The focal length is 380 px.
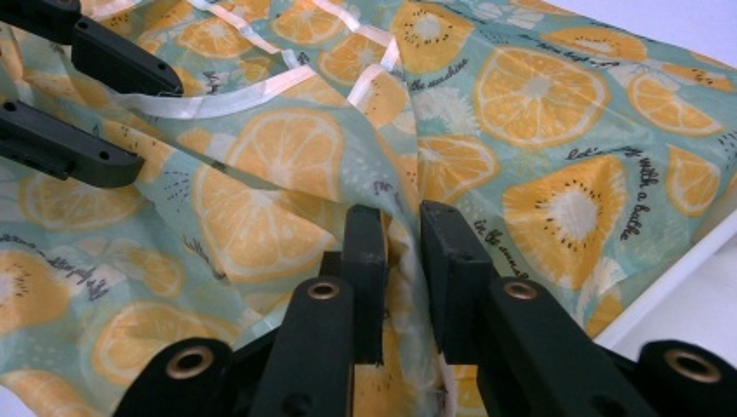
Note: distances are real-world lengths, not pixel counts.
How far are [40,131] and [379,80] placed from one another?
121 millimetres

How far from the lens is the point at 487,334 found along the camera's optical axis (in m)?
0.069

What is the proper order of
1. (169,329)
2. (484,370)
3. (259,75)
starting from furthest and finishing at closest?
1. (259,75)
2. (169,329)
3. (484,370)

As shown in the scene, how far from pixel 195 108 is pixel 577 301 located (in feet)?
0.554

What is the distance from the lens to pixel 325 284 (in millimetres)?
72

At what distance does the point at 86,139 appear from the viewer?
10.7 centimetres

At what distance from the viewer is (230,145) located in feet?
0.510

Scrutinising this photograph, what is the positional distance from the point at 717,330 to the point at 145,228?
0.234 meters

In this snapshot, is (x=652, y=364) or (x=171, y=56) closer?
(x=652, y=364)

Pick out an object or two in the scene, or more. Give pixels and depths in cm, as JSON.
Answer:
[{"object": "cloth", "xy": [539, 86], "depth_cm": 15.1}]

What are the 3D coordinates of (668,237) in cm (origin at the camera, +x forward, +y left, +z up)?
(12.4, -9.9, -1.0)

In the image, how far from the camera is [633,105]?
13.8cm

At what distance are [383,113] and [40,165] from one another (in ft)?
0.372

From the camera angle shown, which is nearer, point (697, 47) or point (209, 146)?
point (209, 146)

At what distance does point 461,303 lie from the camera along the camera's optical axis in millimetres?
75

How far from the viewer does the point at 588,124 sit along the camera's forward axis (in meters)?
0.136

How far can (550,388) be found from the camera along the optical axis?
0.048 m

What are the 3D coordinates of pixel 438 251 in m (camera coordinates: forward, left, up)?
(0.081, -0.015, -0.009)
